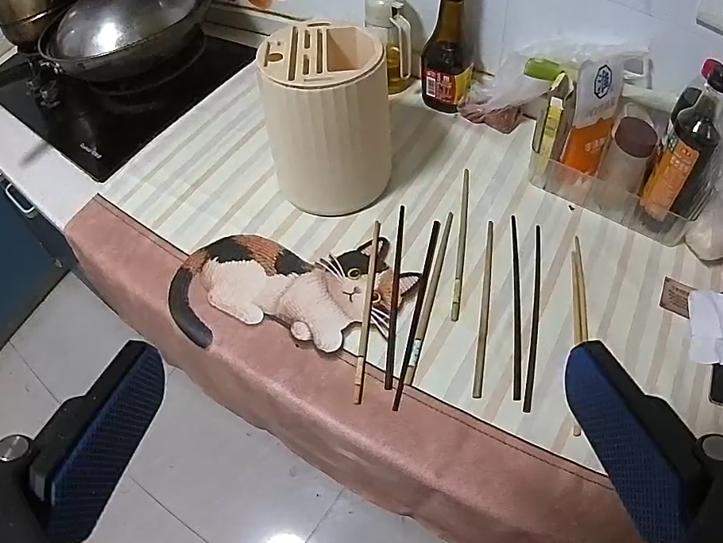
To approach the dark sauce bottle seen at (446, 44) from the side away from the wok, do I come in from the right or left, in the camera view?
Right.
Assuming the lens faces south, is the dark sauce bottle seen at (446, 44) east or west of the wok?
West.
